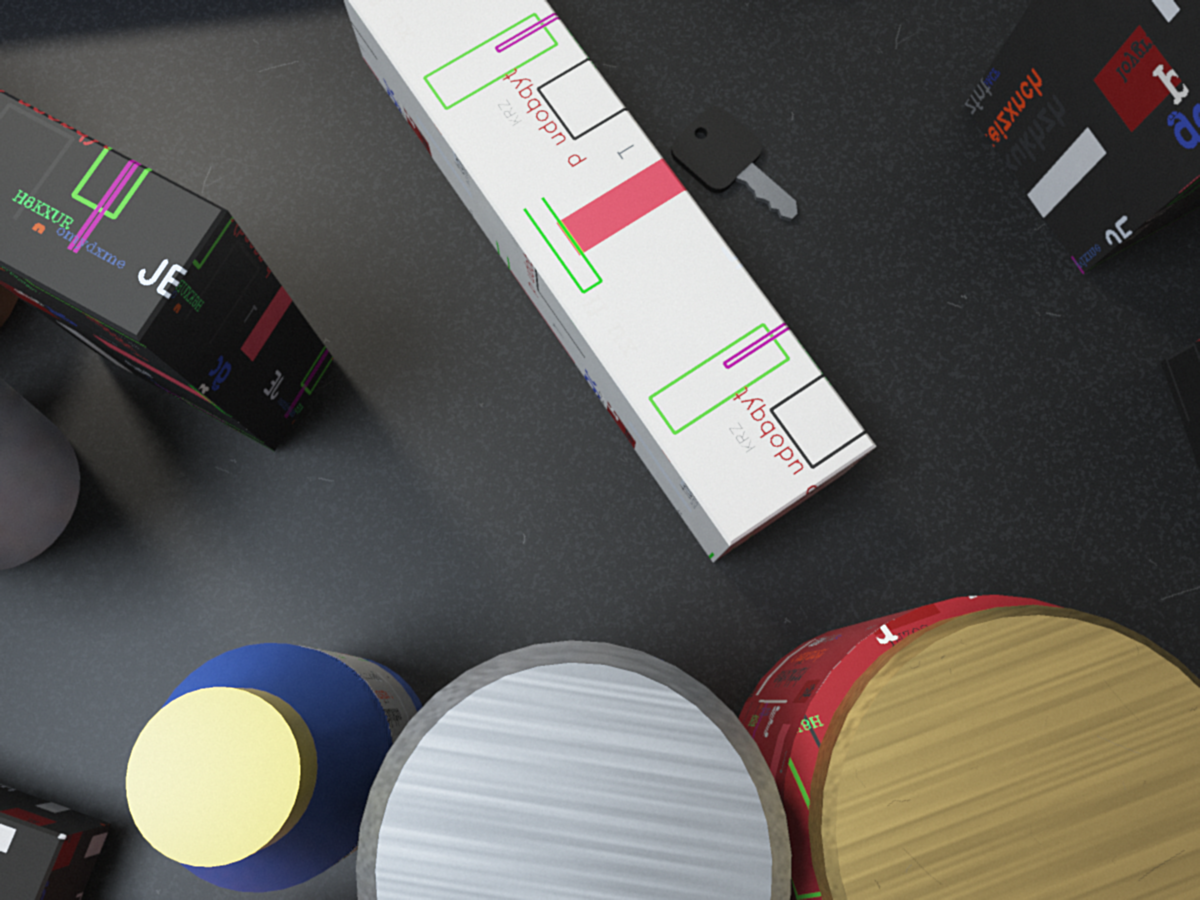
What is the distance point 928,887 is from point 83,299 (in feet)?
0.621

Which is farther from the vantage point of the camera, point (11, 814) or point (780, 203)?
point (780, 203)

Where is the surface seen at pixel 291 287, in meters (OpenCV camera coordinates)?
(-0.090, -0.047, 0.320)

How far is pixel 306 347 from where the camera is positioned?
0.292 meters

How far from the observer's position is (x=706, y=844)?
0.601ft

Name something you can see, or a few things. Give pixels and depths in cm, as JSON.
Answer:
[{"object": "bottle", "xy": [266, 763], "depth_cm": 19.1}, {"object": "key", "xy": [728, 159], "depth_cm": 32.8}]

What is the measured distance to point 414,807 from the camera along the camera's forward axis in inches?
7.23

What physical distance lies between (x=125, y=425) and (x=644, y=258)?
0.154 meters

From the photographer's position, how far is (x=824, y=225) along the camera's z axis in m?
0.327

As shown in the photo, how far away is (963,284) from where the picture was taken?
324mm

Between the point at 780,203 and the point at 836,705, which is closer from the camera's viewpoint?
the point at 836,705

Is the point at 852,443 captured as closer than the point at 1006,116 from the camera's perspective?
Yes

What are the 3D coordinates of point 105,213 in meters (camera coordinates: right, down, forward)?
(-0.098, -0.047, 0.218)

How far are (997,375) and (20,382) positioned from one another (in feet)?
0.921

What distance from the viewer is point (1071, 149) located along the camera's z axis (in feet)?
0.989

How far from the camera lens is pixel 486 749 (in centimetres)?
18.6

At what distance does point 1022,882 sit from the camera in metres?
0.184

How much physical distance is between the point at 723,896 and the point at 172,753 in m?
0.098
